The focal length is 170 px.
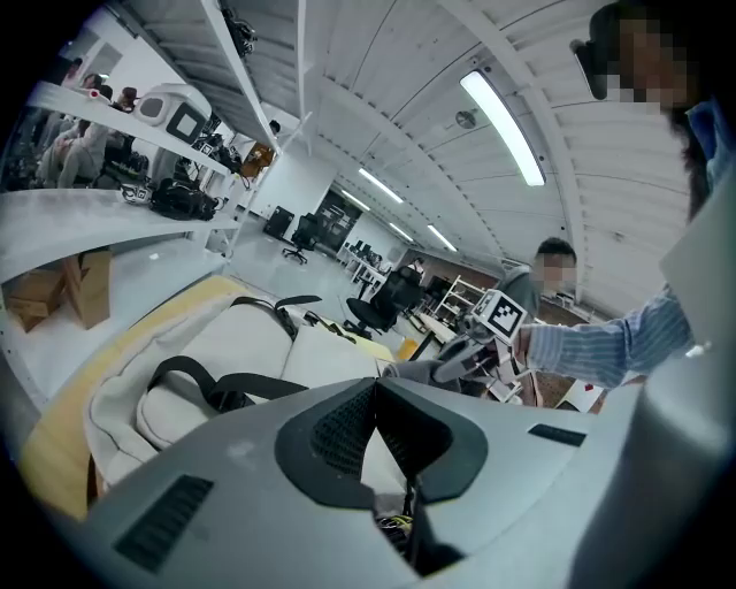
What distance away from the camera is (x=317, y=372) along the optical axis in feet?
0.675

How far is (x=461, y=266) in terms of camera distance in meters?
5.040

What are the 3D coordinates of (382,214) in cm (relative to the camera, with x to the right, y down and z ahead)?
(29.1, -232.0, 483.9)

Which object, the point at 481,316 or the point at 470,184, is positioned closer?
the point at 481,316

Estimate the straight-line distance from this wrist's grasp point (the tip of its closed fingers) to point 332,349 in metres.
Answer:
0.183

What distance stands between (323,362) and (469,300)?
4917 mm

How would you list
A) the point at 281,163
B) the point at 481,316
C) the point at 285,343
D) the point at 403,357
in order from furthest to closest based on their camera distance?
1. the point at 281,163
2. the point at 403,357
3. the point at 481,316
4. the point at 285,343

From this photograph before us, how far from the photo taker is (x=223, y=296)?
0.222 m

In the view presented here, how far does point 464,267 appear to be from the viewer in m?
4.963

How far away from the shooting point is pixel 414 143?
2.164m

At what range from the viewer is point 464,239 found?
4.504m

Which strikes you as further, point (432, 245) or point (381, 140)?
point (432, 245)

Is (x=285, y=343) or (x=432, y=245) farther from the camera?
(x=432, y=245)

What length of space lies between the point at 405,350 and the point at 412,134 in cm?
322.5

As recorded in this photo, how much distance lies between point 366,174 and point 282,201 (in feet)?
8.185

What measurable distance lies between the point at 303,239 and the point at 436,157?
334.6cm

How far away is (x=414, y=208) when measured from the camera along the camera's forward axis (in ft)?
15.605

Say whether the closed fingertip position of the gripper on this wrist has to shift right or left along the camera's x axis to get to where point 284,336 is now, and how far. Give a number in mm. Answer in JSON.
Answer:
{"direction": "left", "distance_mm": 133}

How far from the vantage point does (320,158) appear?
407.6cm

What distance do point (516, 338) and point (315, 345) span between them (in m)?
0.330

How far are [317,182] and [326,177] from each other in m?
0.267

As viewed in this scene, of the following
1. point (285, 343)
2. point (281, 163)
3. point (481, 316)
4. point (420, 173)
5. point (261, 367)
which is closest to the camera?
point (261, 367)

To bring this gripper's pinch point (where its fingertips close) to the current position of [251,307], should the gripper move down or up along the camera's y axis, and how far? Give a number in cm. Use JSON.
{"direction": "up", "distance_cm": 3.3}

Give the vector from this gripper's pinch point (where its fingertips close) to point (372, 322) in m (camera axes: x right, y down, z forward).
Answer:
(-0.012, 0.258, 1.727)

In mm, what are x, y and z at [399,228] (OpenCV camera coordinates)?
(811, -1951, 4986)

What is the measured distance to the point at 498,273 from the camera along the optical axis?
13.579ft

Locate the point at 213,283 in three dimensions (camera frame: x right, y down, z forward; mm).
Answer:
(-409, -26, 356)
